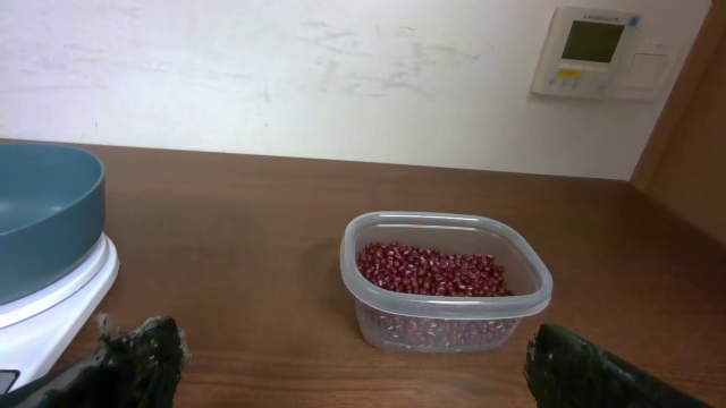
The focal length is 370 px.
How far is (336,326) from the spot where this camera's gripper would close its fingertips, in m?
0.23

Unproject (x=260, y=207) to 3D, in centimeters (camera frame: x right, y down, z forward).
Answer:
(-12.7, 0.6, 47.1)

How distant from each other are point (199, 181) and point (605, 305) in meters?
0.52

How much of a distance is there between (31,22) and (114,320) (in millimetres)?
474

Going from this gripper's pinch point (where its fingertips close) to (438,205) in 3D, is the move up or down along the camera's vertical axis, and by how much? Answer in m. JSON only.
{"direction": "up", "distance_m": 0.032}

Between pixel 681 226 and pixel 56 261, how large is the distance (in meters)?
0.76

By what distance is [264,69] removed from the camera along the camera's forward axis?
55.2cm

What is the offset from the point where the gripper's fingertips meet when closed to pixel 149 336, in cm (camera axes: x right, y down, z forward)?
(-4.7, -0.5, -1.3)

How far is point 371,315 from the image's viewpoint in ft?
0.90

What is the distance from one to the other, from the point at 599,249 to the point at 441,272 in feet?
0.91

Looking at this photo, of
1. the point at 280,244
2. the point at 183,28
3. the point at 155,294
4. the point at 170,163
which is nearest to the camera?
the point at 155,294

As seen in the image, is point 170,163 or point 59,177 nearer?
point 59,177

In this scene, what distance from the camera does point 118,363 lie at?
7.1cm

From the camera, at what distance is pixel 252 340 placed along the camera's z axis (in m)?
0.29

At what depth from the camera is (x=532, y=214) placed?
0.53 metres

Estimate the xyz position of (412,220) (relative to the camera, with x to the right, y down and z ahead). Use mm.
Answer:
(48, 16, 341)

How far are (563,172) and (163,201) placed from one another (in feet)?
2.15

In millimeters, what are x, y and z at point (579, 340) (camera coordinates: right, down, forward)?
(47, 30, 79)

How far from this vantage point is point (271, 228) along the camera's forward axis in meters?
0.43

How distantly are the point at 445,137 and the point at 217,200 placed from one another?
0.38 m

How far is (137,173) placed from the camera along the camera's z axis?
0.52 metres

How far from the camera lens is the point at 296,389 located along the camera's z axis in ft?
0.86

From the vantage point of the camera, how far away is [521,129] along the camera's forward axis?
0.62 m

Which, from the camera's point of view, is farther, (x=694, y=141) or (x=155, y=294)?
(x=694, y=141)

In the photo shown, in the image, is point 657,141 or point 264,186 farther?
point 657,141

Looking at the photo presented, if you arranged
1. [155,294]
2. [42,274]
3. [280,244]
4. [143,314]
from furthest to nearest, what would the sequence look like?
[280,244] > [155,294] > [143,314] > [42,274]

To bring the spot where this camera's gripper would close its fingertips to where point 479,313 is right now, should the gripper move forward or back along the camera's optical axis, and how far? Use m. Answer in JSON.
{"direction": "forward", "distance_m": 0.157}
